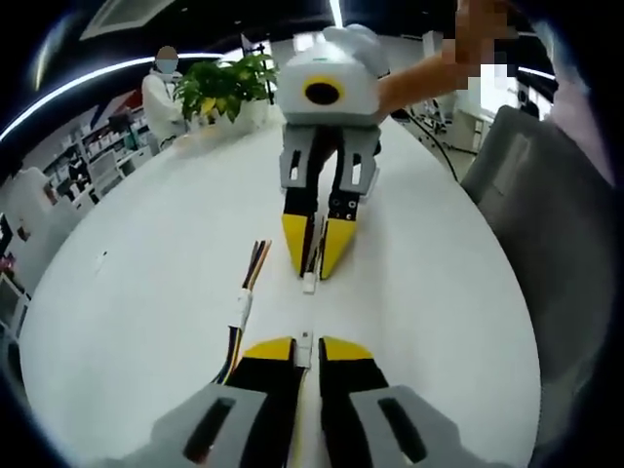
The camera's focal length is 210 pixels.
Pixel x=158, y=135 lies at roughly 42.3 inches from the camera.
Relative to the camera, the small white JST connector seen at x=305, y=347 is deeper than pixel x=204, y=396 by 3.2 inches.
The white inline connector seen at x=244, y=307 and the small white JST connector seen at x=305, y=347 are 2.3 inches apart.
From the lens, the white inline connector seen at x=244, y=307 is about 6.0 inches away.
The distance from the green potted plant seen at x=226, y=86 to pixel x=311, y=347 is 27.4 inches.
